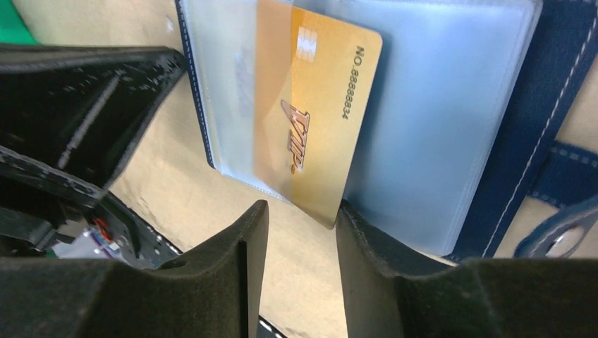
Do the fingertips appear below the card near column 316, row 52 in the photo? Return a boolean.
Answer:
True.
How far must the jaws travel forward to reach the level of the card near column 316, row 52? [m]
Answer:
About 0.017 meters, forward only.
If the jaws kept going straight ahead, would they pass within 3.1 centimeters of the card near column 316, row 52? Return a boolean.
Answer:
False
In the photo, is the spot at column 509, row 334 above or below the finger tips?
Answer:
The spot at column 509, row 334 appears below the finger tips in the photo.
